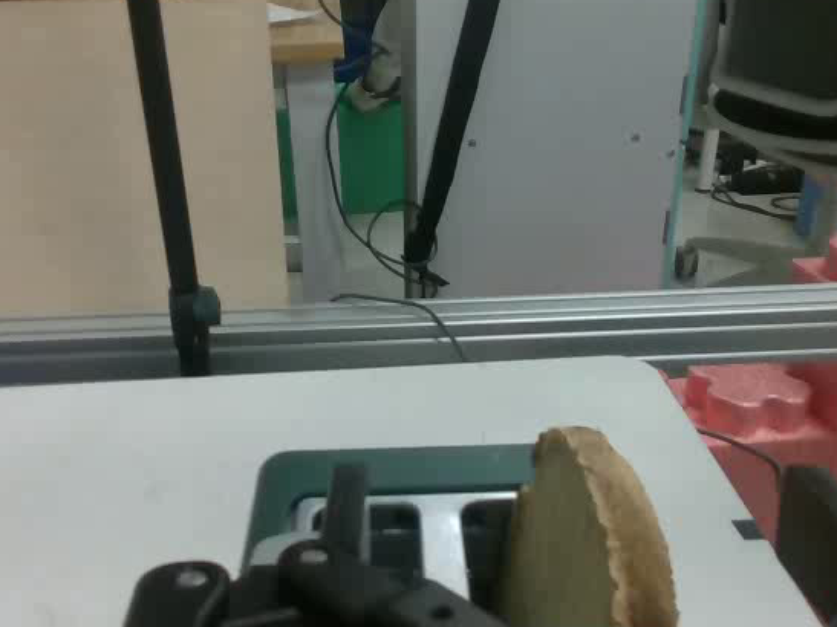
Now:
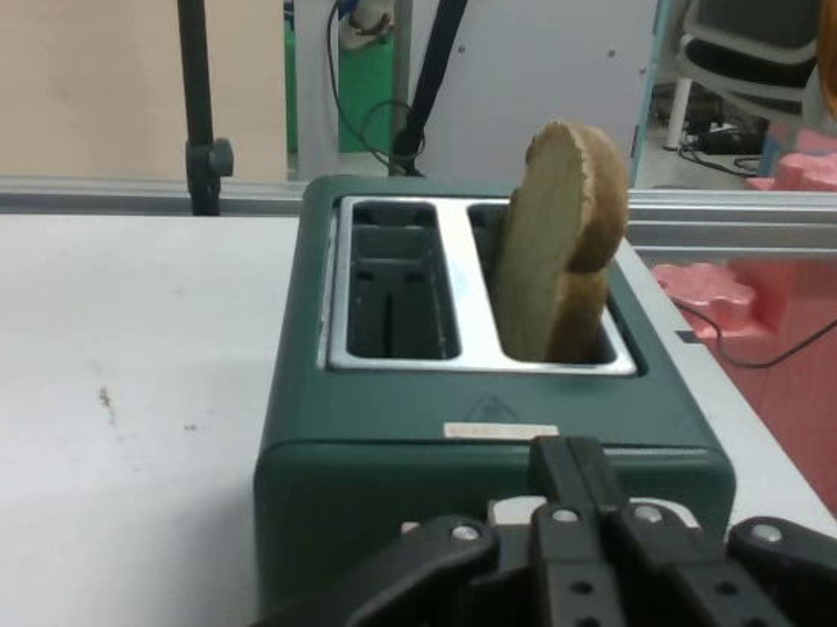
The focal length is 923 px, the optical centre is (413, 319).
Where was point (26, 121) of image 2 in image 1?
[8, 256]
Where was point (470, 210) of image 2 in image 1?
[463, 511]
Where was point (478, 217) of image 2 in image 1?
[473, 515]
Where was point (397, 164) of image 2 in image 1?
[409, 270]
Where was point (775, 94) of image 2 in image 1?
[813, 148]
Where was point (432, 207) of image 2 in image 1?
[414, 509]
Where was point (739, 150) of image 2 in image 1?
[776, 189]
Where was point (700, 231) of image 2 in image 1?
[745, 335]
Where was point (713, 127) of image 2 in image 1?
[747, 165]
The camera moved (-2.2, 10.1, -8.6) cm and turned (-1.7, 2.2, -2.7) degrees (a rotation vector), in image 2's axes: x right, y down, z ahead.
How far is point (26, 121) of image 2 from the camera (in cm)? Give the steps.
Same point in image 1: (8, 256)
Lens distortion: small
Without the rotation = (8, 256) rotated by (1.7, -2.2, 2.7) degrees = (-32, 207)
Disparity in y = 207 - 121 = 86 px
Pixels from centre = 207 - 319 = -112 px
Depth = (focal length * move down - pixels from centre * move ahead) / disparity = (923 * 10.1 - (-112) * (-8.6)) / 86 = (9322.3 - 963.2) / 86 = 8359.1 / 86 = 97.2 cm
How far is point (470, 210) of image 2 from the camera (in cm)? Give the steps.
Same point in image 1: (463, 511)
Lens distortion: small
Without the rotation = (463, 511) rotated by (1.7, -2.2, 2.7) degrees = (419, 484)
Disparity in y = 484 - 210 = 274 px
Pixels from centre = 484 - 319 = 165 px
Depth = (focal length * move down - pixels from centre * move ahead) / disparity = (923 * 10.1 - 165 * (-8.6)) / 274 = (9322.3 - (-1419)) / 274 = 10741.3 / 274 = 39.2 cm
